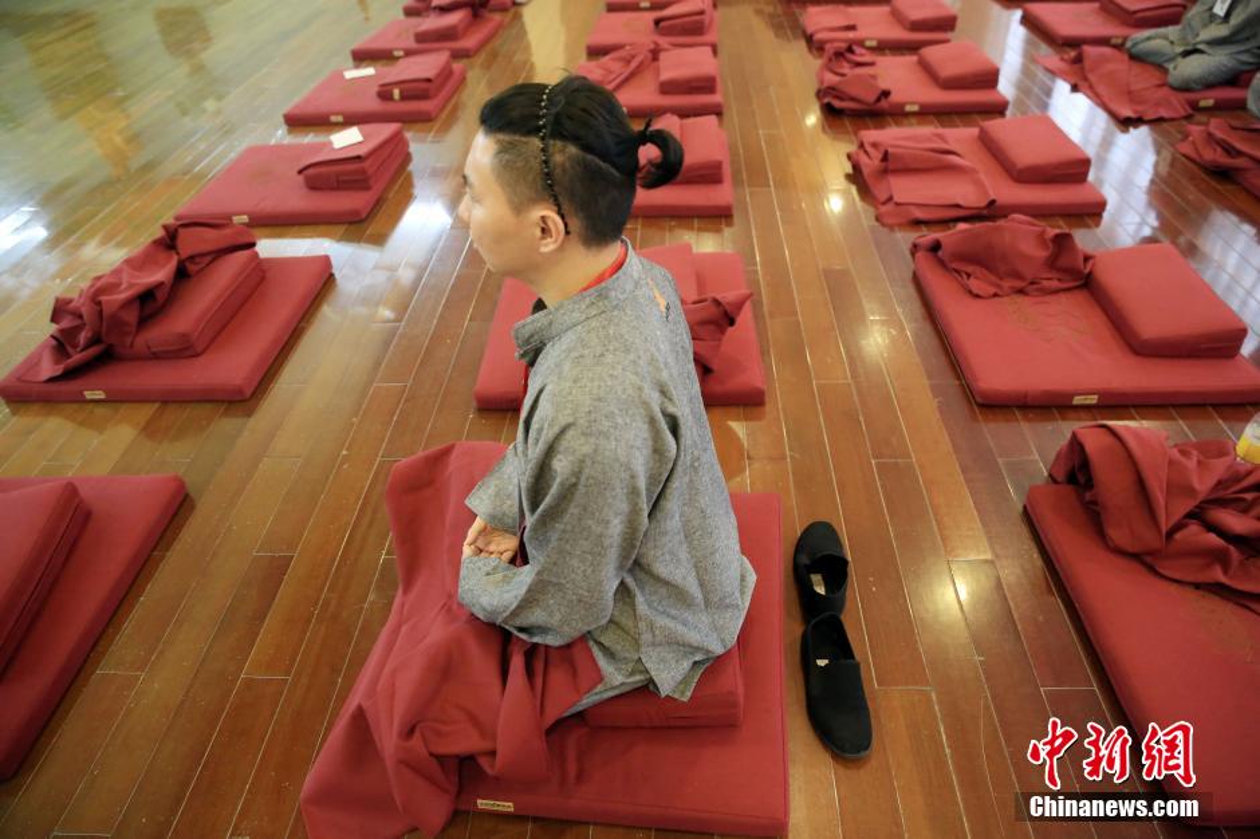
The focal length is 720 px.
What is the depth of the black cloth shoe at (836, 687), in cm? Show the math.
Edges: (822, 614), (853, 760)
Actual size across the view ~ 38.3 cm
Size in pixels = sqrt((853 - 822)**2 + (760 - 614)**2) = 149 px
Distance from the camera = focal length * actual size / size in pixels = 720 * 38.3 / 149 = 185.1 cm
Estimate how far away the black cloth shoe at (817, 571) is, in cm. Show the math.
Edges: (816, 520), (836, 615)
Actual size across the view ~ 28.3 cm
Size in pixels = sqrt((836 - 816)**2 + (615 - 520)**2) = 97 px
Distance from the camera = focal length * actual size / size in pixels = 720 * 28.3 / 97 = 210.1 cm
